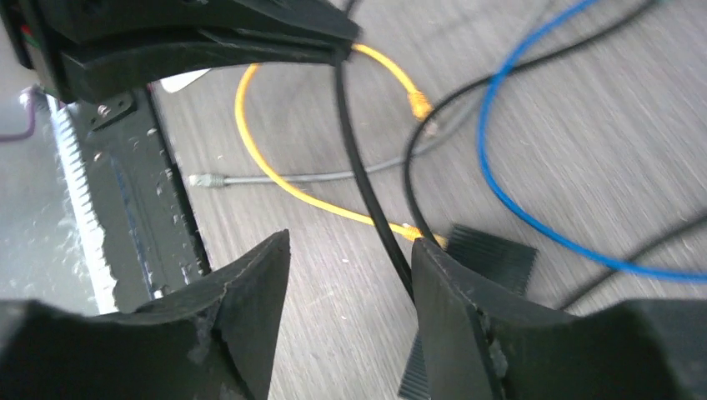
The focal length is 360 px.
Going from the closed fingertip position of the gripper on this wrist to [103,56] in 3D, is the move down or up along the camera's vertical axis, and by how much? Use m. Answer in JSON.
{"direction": "up", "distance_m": 0.070}

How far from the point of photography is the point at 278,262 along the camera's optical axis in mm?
126

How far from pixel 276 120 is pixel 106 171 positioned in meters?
0.209

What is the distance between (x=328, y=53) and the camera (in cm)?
17.9

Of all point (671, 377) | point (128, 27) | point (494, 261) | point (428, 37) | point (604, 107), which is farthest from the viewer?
point (428, 37)

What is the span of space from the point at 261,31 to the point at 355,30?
45mm

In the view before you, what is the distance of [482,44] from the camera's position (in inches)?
12.56

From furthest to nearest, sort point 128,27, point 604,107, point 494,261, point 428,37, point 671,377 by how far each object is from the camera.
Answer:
point 428,37 > point 604,107 > point 494,261 > point 128,27 > point 671,377

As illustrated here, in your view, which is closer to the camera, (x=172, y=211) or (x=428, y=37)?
(x=428, y=37)

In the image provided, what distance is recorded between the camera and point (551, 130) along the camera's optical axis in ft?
0.967

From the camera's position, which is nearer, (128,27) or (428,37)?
(128,27)

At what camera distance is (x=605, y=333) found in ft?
0.128

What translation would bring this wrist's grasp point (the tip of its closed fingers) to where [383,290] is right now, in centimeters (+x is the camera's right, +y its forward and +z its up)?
(2.7, 16.1, -6.0)

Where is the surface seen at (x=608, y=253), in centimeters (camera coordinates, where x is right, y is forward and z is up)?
(19.3, 27.2, -4.0)

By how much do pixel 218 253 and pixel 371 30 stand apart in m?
0.264

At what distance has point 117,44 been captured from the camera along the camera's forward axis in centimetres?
13.3

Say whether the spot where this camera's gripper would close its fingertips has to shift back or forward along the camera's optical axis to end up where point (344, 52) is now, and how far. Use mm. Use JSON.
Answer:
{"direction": "forward", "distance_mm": 33}

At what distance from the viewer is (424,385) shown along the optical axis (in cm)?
27.4

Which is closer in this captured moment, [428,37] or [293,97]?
[428,37]

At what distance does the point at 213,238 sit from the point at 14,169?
296mm

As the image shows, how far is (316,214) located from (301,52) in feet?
0.602

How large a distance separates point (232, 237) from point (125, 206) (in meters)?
0.136

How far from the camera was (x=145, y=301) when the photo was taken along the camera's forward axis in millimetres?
364

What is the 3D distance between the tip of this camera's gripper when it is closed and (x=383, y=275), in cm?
17.2

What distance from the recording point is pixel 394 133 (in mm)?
328

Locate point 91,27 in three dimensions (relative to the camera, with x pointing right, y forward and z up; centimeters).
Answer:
(-8.7, 11.7, 5.7)

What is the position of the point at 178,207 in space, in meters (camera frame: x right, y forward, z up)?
(-0.185, 0.373, -0.007)
